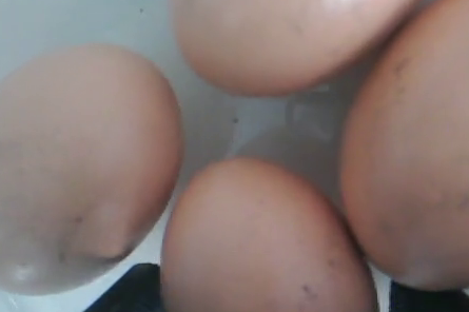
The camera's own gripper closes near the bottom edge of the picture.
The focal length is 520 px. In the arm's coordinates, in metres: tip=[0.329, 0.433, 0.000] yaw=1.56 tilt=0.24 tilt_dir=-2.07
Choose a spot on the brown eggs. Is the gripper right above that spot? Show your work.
Brown eggs: at (272, 300)
Where the gripper would land: (277, 299)
Error right in the image ≈ 0.004 m
Error up in the image ≈ 0.017 m
Image right, in the arm's axes = (cos(yaw), sin(yaw)) = (cos(1.56), sin(1.56)) = (0.011, 1.000)
Image up, in the arm's axes = (-sin(yaw), cos(yaw)) = (-1.000, 0.011)
Move = error right * image right + error up * image up = 0.004 * (0.011, 1.000) + 0.017 * (-1.000, 0.011) = (-0.017, 0.004) m
New position = tip + move = (0.329, 0.433) + (-0.017, 0.004) = (0.312, 0.437) m
Distance to move = sqrt((-0.017)^2 + 0.004^2) = 0.017 m
Lined up (within 0.02 m)? 0.017 < 0.02, so yes
